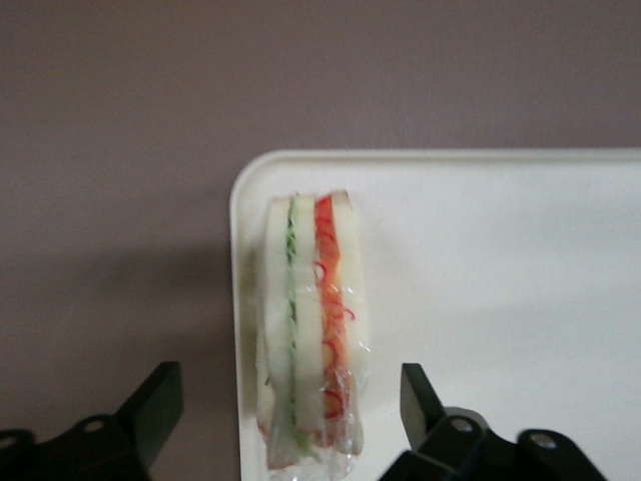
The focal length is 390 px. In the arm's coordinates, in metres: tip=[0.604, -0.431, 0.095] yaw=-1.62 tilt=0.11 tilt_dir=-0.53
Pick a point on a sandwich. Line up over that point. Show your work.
Sandwich: at (311, 340)
Spot straight below the gripper: (294, 361)
Offset right in the picture ≈ 0.008 m
Offset up in the picture ≈ 0.008 m
Picture right, in the arm's axes = (cos(yaw), sin(yaw)) = (cos(-1.62), sin(-1.62)) = (-0.049, -0.999)
Picture up, in the arm's axes = (-sin(yaw), cos(yaw)) = (0.999, -0.049)
Move = offset right × picture right + offset up × picture up = 0.008 × (-0.049, -0.999) + 0.008 × (0.999, -0.049) = (0.008, -0.008) m
Goal = tip + move = (0.604, -0.431) + (0.008, -0.008) = (0.612, -0.439) m
Length of the move = √(0.008² + (-0.008)²) = 0.011 m
Lined up already (within 0.02 m)? 0.011 < 0.02, so yes
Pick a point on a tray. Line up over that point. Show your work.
Tray: at (501, 272)
Spot straight below the gripper: (294, 361)
Offset right in the picture ≈ 0.135 m
Offset up in the picture ≈ 0.026 m
Picture right, in the arm's axes = (cos(yaw), sin(yaw)) = (cos(-1.62), sin(-1.62)) = (-0.049, -0.999)
Picture up, in the arm's axes = (-sin(yaw), cos(yaw)) = (0.999, -0.049)
Move = offset right × picture right + offset up × picture up = 0.135 × (-0.049, -0.999) + 0.026 × (0.999, -0.049) = (0.019, -0.136) m
Goal = tip + move = (0.604, -0.431) + (0.019, -0.136) = (0.623, -0.567) m
Length of the move = √(0.019² + (-0.136)²) = 0.137 m
Lined up already (within 0.02 m)? 0.137 ≥ 0.02, so no
